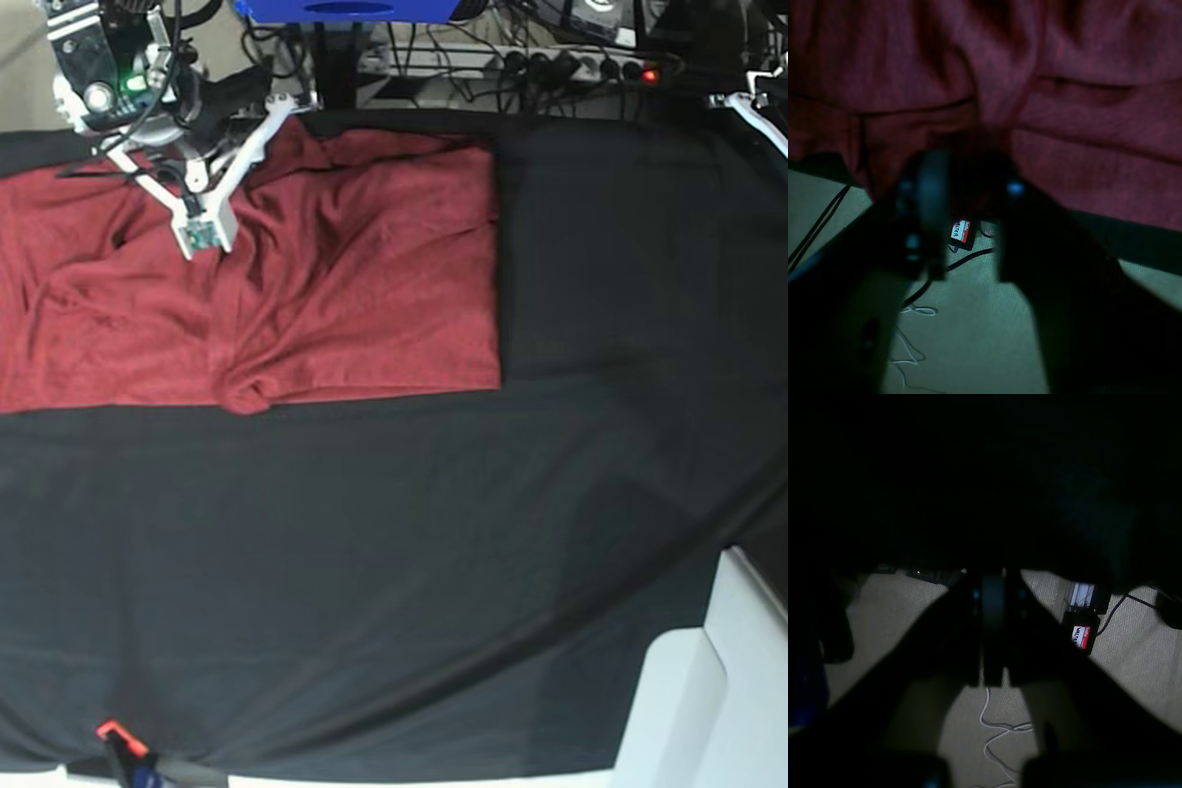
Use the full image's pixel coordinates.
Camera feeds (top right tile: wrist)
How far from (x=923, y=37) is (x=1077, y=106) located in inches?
2.30

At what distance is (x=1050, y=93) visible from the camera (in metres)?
0.104

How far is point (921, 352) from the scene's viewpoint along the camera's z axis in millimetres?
1270

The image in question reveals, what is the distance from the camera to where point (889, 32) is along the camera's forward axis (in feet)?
0.336

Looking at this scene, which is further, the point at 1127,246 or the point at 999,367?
the point at 999,367

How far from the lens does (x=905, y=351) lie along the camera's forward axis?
1276 millimetres

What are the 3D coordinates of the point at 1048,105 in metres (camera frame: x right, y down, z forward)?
(0.021, -0.031, 0.105)

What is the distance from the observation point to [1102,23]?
0.320ft

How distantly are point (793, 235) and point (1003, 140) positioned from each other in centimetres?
122.0

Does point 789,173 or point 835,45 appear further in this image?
point 789,173

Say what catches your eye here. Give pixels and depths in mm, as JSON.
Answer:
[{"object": "red fabric", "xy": [1135, 126], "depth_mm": 107}]

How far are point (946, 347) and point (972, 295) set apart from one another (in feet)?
1.033

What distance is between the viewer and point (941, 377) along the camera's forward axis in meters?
1.317

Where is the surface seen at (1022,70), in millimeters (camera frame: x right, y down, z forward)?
(12, -41, 97)

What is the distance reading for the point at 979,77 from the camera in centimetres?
9.7

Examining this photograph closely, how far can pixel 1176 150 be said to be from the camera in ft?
0.360

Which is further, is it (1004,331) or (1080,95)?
(1004,331)
